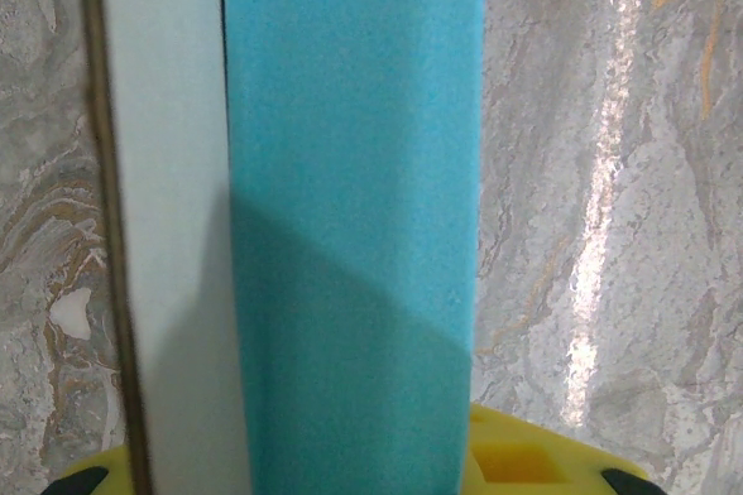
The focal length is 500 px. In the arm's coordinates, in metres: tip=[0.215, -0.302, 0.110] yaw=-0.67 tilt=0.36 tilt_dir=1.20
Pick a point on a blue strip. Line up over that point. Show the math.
Blue strip: pixel (354, 24)
Where the gripper would land: (380, 300)
Offset right in the image: about 0.005 m (measured parallel to the ground, though from here the point appears left of the landing spot)
Offset up in the image: about 0.061 m
Image right, in the arm's axes = (cos(yaw), sin(yaw)) = (cos(-0.67), sin(-0.67)) = (0.784, -0.621)
Image up, in the arm's axes = (-sin(yaw), cos(yaw)) = (0.621, 0.784)
Move = offset right * image right + offset up * image up = 0.005 * (0.784, -0.621) + 0.061 * (0.621, 0.784) = (0.042, 0.045) m
Target = tip + move = (0.215, -0.302) + (0.042, 0.045) = (0.257, -0.257) m
Length of the move = sqrt(0.042^2 + 0.045^2) = 0.062 m
Already lined up (within 0.02 m)? 0.062 >= 0.02, so no
